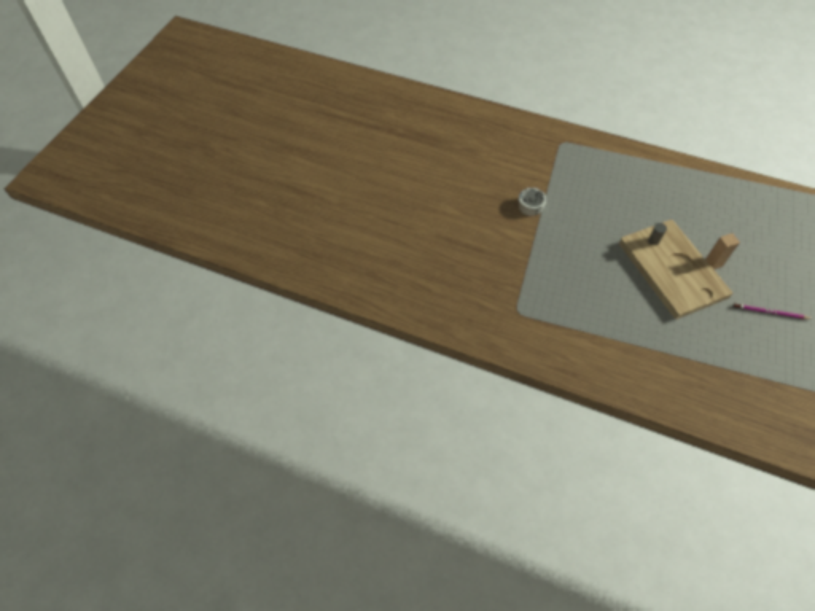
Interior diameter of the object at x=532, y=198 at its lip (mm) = 37 millimeters
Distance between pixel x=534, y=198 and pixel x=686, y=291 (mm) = 284 millimeters
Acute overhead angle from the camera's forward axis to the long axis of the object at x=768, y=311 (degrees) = 78 degrees
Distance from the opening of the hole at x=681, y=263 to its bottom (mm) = 5 millimeters
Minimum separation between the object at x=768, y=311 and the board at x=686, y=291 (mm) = 11 millimeters
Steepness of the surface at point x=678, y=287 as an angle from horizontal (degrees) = 0 degrees
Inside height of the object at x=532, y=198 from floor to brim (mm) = 18 millimeters
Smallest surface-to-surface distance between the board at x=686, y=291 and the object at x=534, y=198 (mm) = 132 millimeters
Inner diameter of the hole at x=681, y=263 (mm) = 40 millimeters
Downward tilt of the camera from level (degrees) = 58 degrees
